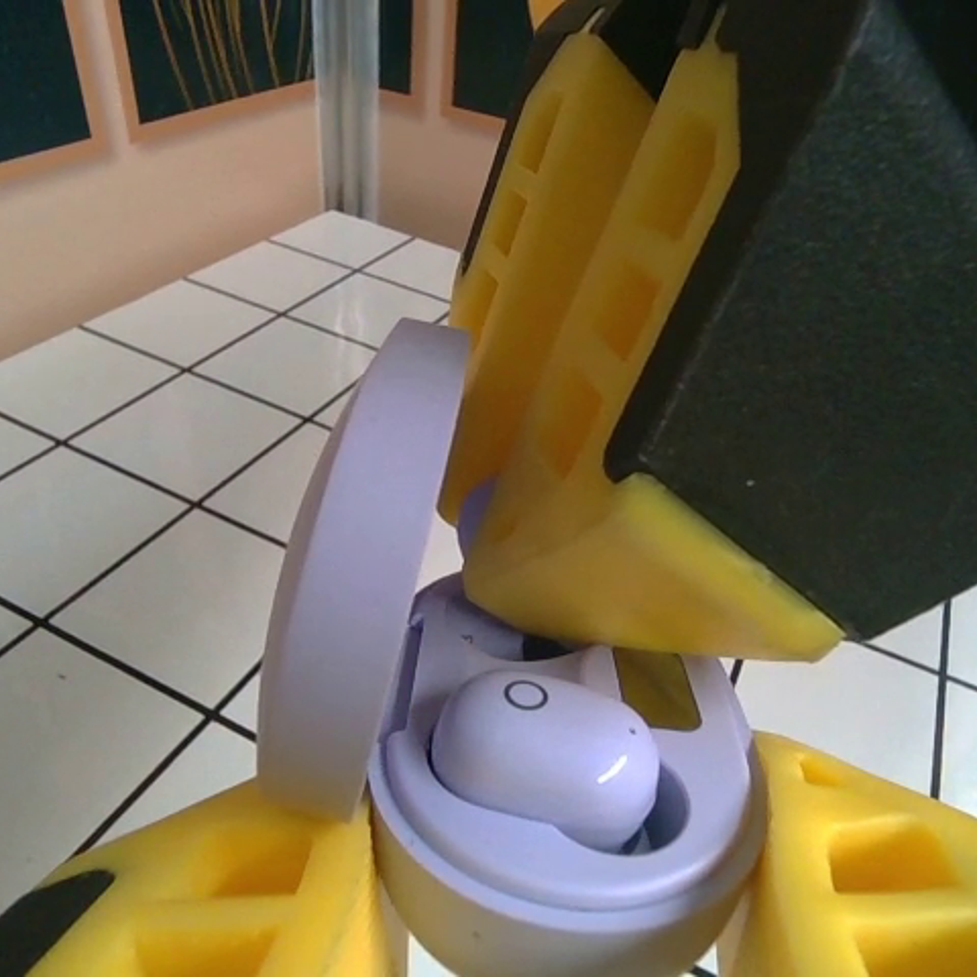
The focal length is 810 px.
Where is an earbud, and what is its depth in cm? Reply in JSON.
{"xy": [538, 748], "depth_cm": 6.5}
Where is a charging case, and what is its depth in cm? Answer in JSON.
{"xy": [501, 896], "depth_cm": 6.4}
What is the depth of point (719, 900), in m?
0.066
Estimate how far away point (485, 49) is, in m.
0.698
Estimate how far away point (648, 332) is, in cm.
6.6
